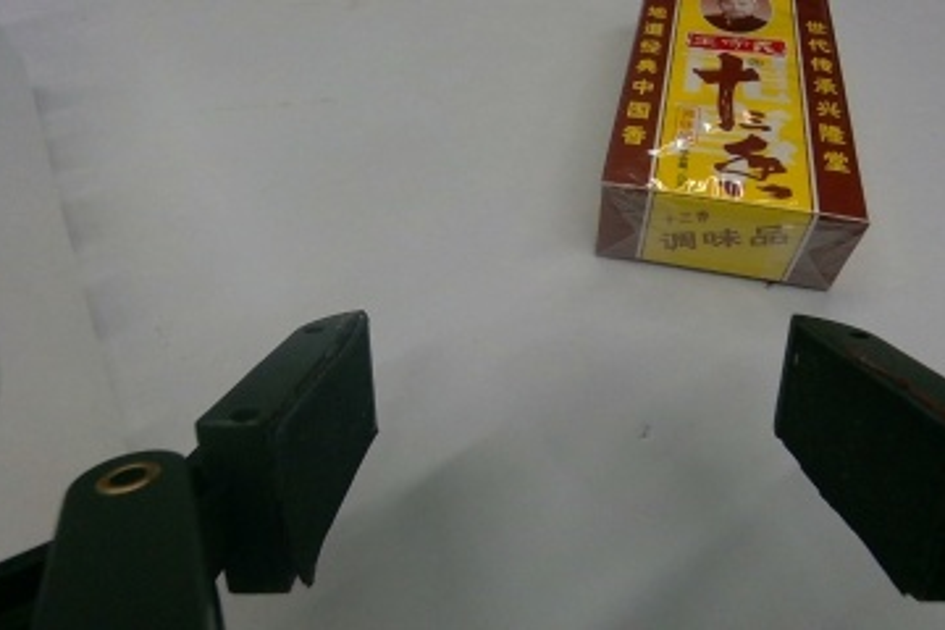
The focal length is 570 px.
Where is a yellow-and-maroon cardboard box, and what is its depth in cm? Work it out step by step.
Position in the image: (731, 187)
Edge pixels: (618, 115), (854, 149)
Size in pixels = sqrt((854 - 618)^2 + (149 - 115)^2) = 238 px
Physical size ≈ 5.7 cm
Depth = focal length * physical size / size in pixels = 570 * 5.7 / 238 = 13.7 cm
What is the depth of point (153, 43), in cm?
22.1
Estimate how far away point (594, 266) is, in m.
0.147
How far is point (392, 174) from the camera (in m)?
0.171
